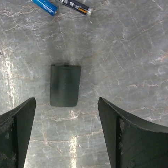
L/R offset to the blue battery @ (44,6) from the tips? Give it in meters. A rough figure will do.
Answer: left 0.02 meters
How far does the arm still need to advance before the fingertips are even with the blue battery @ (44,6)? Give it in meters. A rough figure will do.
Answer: 0.07 meters
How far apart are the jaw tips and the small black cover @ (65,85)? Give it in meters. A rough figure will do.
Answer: 0.03 meters
